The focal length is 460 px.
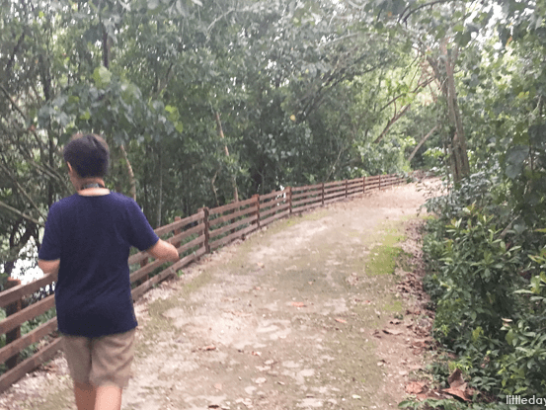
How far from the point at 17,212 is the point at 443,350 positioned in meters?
8.54

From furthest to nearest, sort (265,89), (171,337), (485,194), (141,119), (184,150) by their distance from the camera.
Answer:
(265,89) > (184,150) > (485,194) > (141,119) > (171,337)

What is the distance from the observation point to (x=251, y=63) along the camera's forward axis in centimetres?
1469

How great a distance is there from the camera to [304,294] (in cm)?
767

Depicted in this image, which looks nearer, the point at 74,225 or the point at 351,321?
the point at 74,225

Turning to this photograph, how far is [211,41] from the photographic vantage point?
11362 mm

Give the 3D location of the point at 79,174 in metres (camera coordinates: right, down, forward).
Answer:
(-1.12, -0.18, 2.64)

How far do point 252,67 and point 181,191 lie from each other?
15.3 feet

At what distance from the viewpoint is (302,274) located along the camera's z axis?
353 inches

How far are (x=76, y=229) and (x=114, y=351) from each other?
29.3 inches

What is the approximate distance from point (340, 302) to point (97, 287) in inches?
206

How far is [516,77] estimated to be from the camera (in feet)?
21.3

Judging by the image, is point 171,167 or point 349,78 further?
point 349,78

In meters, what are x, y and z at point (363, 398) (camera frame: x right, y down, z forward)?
(0.86, 1.84, 4.36)

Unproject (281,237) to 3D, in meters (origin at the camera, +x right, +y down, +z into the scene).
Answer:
(0.24, 0.89, 12.52)

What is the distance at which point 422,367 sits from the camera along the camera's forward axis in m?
5.02

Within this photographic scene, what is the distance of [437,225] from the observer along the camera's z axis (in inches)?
458

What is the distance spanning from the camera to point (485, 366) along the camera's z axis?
481 cm

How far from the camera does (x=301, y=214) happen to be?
16.9m

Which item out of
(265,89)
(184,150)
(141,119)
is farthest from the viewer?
(265,89)

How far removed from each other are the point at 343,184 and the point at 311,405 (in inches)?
730

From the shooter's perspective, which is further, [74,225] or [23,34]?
[23,34]

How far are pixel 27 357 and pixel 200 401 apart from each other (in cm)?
207
